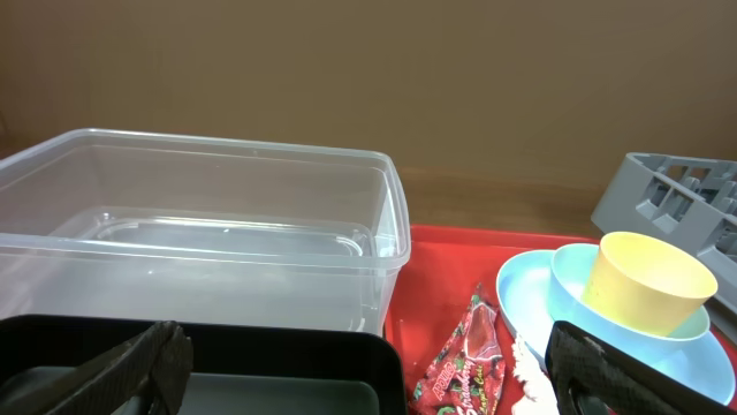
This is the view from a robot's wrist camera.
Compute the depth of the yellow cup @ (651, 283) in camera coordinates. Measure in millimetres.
280
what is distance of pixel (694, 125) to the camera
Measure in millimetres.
600
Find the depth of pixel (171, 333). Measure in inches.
3.4
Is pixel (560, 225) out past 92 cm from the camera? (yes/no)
No.
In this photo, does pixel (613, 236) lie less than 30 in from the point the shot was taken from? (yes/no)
Yes.
